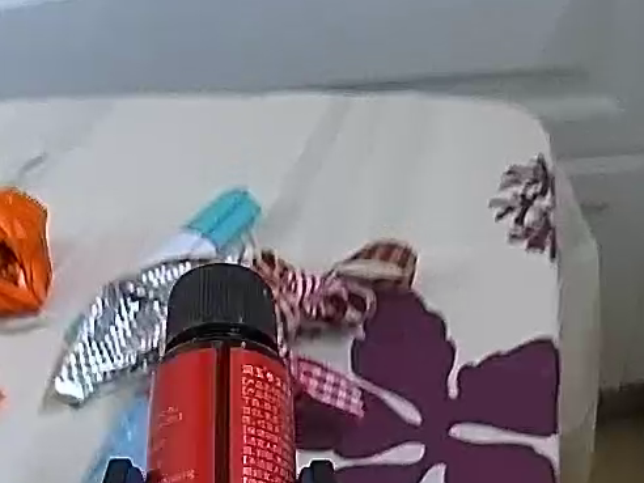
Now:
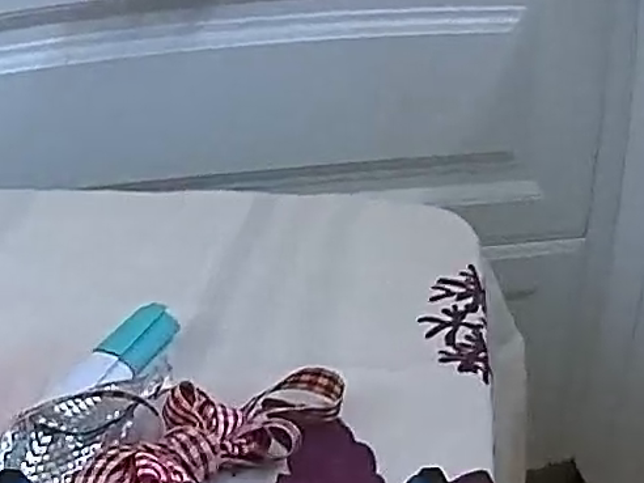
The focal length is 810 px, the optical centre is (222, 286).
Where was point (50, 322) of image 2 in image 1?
[137, 210]
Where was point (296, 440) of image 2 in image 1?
[371, 306]
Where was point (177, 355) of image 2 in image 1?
[259, 233]
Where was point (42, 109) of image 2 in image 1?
[124, 26]
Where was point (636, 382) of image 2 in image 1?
out of view
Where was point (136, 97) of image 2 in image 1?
[216, 13]
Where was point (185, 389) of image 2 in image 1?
[266, 256]
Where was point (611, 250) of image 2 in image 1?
out of view
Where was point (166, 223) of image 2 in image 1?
[248, 121]
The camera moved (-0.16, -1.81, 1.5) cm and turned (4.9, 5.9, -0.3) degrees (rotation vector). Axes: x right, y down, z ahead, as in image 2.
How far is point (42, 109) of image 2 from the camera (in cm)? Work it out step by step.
Same point in image 1: (124, 26)
Lens distortion: too large to triangulate
Estimated depth ≈ 64.9 cm
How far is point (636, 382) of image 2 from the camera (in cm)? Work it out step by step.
Same point in image 1: out of view, so can't triangulate
Estimated depth ≈ 73.1 cm
